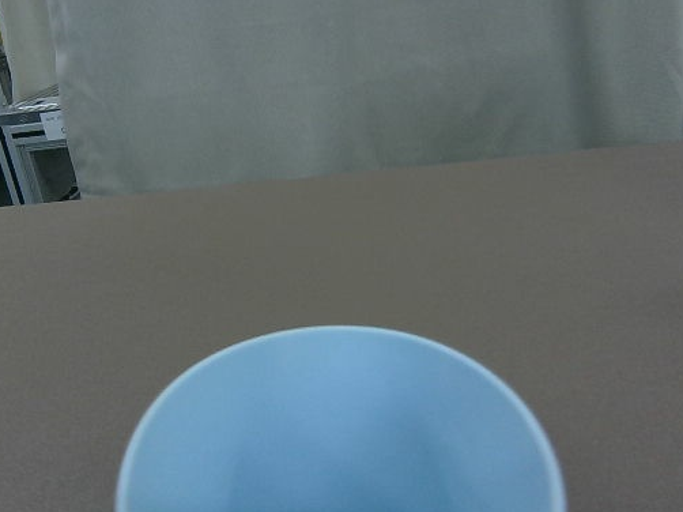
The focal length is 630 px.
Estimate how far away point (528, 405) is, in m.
0.231
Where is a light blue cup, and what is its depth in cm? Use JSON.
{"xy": [309, 432], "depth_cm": 17.5}
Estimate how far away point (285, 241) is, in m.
0.392
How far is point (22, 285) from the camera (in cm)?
38.3
